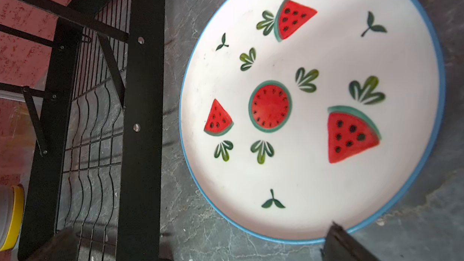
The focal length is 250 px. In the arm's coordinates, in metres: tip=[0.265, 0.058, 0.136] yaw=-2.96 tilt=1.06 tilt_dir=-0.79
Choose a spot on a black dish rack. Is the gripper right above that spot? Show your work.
Black dish rack: at (77, 172)
Spot straight below the gripper: (312, 221)
Offset right in the picture ≈ -0.381 m
Offset up in the picture ≈ 0.051 m
Picture right, in the arm's axes = (cos(yaw), sin(yaw)) = (cos(-2.96), sin(-2.96)) = (-0.984, -0.181)
Picture up, in the arm's axes = (-sin(yaw), cos(yaw)) = (0.181, -0.984)
Move = offset right * picture right + offset up * picture up = -0.381 * (-0.984, -0.181) + 0.051 * (0.181, -0.984) = (0.384, 0.019) m
New position = tip + move = (0.265, 0.058) + (0.384, 0.019) = (0.649, 0.077) m
Length of the move = sqrt(0.384^2 + 0.019^2) = 0.384 m
Lined up (within 0.02 m)? 0.384 >= 0.02, so no
